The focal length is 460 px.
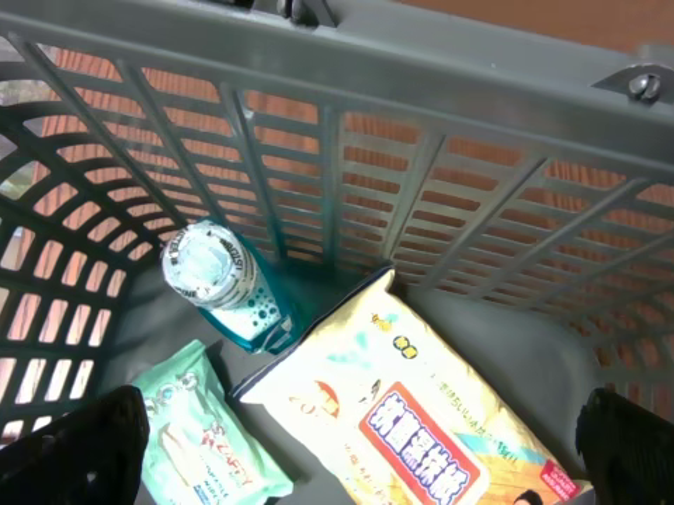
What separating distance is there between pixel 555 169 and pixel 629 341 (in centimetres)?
19.6

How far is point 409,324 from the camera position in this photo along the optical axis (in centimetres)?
30.2

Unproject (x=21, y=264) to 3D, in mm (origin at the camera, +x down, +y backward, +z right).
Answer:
(6, -247, -166)

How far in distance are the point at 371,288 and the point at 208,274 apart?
0.146m

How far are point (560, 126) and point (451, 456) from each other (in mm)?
238

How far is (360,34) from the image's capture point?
12.2 centimetres

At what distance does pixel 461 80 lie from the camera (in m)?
0.125

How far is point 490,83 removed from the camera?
0.124 m

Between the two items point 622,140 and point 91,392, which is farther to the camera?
point 91,392

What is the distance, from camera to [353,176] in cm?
19.6

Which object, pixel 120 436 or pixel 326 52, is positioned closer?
pixel 120 436

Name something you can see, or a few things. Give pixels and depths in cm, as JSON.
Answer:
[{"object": "yellow snack packet", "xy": [398, 407], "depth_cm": 29.8}, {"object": "teal bottle", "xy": [219, 281], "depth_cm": 17.8}, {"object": "green packet", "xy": [195, 429], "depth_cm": 30.2}]

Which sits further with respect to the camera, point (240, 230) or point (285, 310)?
point (240, 230)

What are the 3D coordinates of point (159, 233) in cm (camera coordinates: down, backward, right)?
(-1.3, -33.1, -12.6)

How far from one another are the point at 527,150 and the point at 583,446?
9.4cm

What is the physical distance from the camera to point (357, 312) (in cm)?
30.1

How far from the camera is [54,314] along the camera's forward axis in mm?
282

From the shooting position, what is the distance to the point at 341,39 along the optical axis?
0.123 meters
